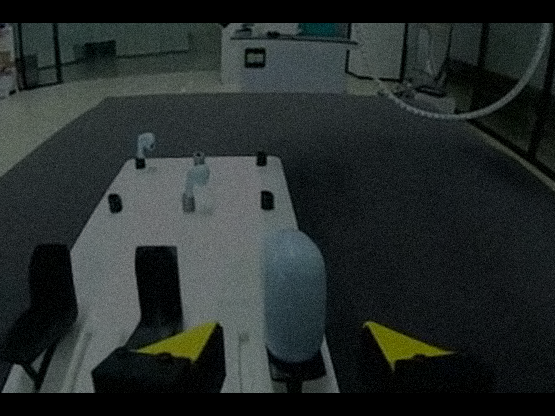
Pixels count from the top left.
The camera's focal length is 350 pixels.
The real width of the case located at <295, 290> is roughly 2.1 cm.
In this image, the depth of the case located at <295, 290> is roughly 11.0 cm.
